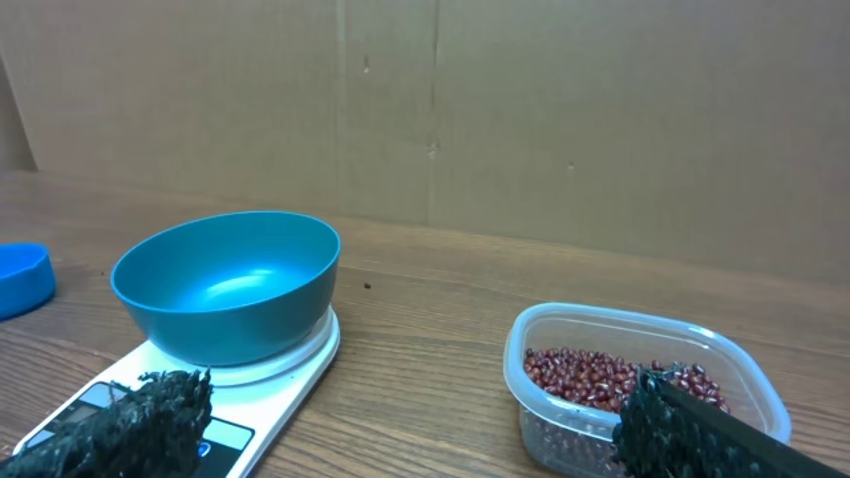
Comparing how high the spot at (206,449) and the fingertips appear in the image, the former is lower.
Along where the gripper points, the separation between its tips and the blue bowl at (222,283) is 27.1 centimeters.
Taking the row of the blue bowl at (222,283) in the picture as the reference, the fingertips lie below it.
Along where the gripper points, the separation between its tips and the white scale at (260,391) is 16.4 centimeters.
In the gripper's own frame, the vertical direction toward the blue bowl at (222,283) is down.
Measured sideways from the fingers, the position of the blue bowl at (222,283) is 18.6 centimeters left.
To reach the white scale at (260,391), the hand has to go left.
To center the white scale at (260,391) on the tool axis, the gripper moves 11.8 centimeters left and 16.0 centimeters down.
